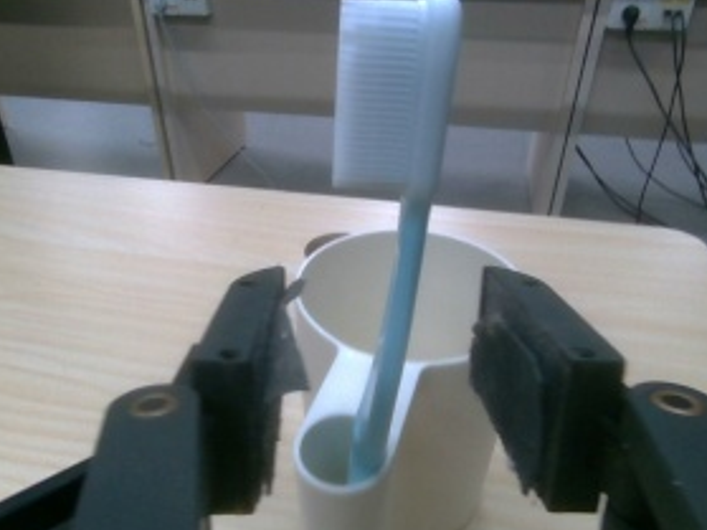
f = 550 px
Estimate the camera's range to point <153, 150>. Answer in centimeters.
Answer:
219
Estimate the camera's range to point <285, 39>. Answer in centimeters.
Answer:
149
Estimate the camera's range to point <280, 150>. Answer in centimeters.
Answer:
219
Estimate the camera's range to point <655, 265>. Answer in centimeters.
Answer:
37
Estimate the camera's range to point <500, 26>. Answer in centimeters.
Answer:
138
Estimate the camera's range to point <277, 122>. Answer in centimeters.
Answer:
221
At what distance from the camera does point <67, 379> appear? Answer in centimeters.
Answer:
27
